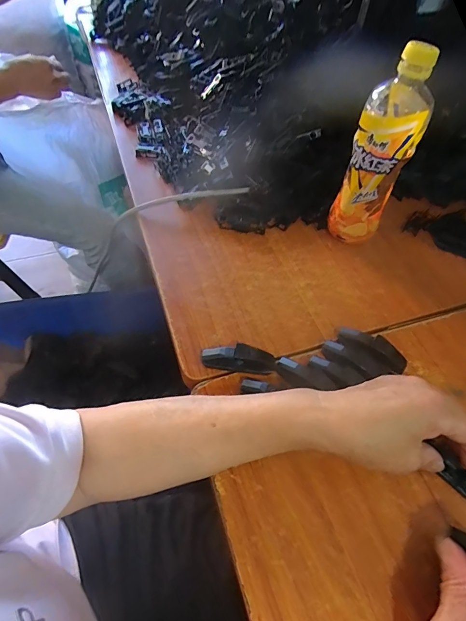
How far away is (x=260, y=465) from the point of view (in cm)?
33.1

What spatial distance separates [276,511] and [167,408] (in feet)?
0.410

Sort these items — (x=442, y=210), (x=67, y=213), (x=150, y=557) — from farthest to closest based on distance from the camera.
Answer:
1. (x=67, y=213)
2. (x=442, y=210)
3. (x=150, y=557)

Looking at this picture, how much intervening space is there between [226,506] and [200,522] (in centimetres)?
11.2

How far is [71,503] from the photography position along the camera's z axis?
30.1 cm

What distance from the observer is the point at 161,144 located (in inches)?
24.35

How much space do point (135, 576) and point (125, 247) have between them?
62.8cm

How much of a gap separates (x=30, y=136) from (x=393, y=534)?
870mm

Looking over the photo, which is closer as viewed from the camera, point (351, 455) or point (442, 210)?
point (351, 455)

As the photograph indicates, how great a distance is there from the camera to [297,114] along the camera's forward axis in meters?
0.541

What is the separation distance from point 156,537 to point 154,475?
0.125 m

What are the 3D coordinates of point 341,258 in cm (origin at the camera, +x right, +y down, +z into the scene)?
(14.5, -7.0, 49.4)

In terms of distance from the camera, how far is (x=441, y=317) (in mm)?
441

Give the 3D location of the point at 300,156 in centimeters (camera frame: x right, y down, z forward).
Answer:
(9.8, -22.3, 53.9)

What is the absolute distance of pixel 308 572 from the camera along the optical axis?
28.6 centimetres

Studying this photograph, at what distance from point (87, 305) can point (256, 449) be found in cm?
64.5

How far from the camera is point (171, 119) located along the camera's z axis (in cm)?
65.7

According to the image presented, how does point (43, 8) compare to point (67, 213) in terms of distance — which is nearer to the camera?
point (67, 213)

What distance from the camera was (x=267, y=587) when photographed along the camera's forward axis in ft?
0.921

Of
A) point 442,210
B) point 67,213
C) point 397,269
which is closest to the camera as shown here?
point 397,269

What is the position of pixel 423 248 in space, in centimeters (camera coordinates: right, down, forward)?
(26.3, -8.6, 51.1)

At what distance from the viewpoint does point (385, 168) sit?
41.3 centimetres

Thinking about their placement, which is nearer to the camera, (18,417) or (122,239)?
(18,417)
